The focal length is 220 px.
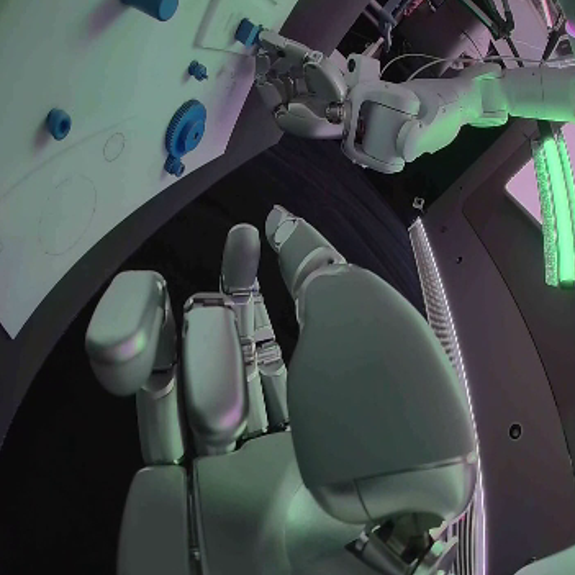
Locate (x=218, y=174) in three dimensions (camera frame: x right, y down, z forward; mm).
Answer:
(-158, -206, 471)

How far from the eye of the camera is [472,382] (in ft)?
3.81

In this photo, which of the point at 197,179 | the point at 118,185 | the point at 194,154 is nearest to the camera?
the point at 118,185

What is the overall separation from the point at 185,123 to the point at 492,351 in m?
1.88

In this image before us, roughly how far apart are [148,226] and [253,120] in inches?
11.51

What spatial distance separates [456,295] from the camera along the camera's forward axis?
1.65 m

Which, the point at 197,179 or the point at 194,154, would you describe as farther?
the point at 197,179

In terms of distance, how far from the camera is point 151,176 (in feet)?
0.76

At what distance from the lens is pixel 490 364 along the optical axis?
1.09 m

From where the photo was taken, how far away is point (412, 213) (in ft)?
10.25

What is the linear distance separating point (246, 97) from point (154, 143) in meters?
0.20

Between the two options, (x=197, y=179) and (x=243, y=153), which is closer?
(x=197, y=179)

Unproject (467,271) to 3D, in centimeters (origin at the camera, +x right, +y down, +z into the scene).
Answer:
(167.3, -14.5, 164.0)

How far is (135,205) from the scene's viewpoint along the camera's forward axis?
0.760 feet

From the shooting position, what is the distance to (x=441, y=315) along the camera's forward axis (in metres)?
1.70

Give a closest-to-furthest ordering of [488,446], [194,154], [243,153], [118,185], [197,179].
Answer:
[118,185] < [194,154] < [197,179] < [243,153] < [488,446]

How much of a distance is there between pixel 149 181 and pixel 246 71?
0.18m

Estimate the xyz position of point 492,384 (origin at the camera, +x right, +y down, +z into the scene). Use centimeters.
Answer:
(136.3, 50.7, 102.2)

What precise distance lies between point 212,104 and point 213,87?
0.02 meters

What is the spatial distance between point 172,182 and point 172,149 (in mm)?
74

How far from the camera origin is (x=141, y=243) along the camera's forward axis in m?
0.31

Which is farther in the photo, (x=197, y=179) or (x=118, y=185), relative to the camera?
(x=197, y=179)

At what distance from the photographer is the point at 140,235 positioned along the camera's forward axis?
0.980 ft
